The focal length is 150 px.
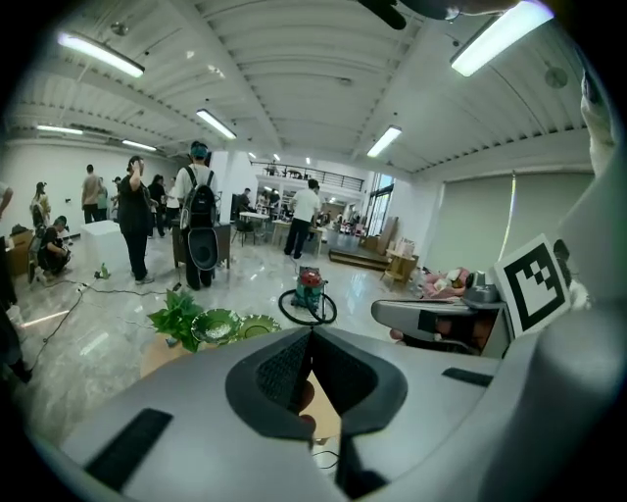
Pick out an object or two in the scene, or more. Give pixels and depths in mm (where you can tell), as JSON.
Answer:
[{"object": "leafy plant", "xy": [176, 315]}, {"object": "red vacuum cleaner", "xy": [310, 292], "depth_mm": 1655}]

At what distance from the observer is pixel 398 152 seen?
2.669 meters

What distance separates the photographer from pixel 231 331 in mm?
422

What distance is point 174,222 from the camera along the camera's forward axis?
165.3cm

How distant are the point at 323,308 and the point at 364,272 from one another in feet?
6.539

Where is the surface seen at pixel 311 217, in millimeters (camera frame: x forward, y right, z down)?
(3128, -7, -764)

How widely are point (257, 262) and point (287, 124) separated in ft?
9.629

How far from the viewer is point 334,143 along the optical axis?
3.078 m

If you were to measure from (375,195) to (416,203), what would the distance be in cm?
215.5

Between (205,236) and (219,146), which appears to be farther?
(219,146)

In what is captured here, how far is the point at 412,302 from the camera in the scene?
0.140 meters

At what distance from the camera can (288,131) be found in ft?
9.241

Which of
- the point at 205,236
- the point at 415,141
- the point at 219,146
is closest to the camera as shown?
the point at 205,236

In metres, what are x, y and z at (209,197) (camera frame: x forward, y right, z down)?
(1.270, -1.027, -0.556)

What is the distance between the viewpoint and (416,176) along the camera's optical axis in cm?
337.5

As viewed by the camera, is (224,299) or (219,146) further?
(219,146)

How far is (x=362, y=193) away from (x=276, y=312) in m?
5.371

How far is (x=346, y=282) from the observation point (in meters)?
2.696
